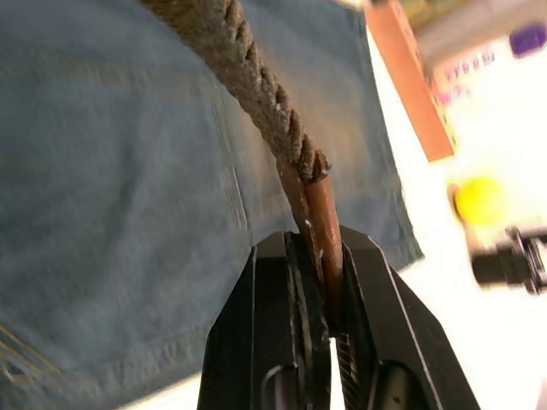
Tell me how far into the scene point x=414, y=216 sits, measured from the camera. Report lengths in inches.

16.1 in

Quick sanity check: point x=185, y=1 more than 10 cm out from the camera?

no

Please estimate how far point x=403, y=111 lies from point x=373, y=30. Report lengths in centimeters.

10.3 cm

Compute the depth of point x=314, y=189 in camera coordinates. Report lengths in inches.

2.7 in

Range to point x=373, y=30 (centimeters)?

46.3 cm

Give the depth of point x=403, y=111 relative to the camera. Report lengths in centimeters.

47.5 cm

